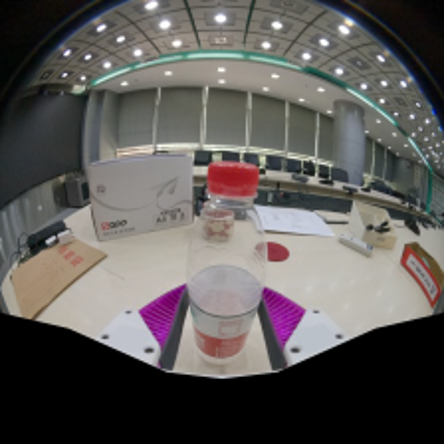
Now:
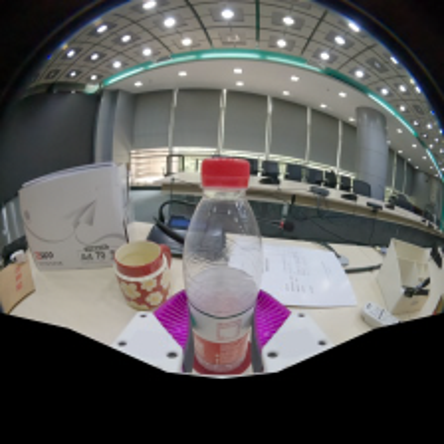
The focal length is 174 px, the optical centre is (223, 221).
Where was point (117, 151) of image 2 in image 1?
[104, 150]
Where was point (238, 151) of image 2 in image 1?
[220, 145]
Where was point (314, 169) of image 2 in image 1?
[292, 159]
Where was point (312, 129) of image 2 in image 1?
[290, 122]
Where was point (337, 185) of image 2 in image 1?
[316, 173]
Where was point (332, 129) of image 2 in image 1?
[309, 121]
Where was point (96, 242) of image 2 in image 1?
[172, 206]
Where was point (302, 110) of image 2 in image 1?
[280, 104]
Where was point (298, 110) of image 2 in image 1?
[276, 104]
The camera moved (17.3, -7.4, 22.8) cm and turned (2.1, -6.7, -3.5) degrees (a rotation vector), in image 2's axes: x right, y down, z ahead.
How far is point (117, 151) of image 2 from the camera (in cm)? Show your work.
Match in image 1: (104, 150)
Lens distortion: too large to triangulate
Depth by eye ≈ 370.9 cm
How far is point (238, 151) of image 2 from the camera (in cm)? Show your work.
Match in image 1: (220, 145)
Lens distortion: too large to triangulate
Depth by eye ≈ 451.9 cm
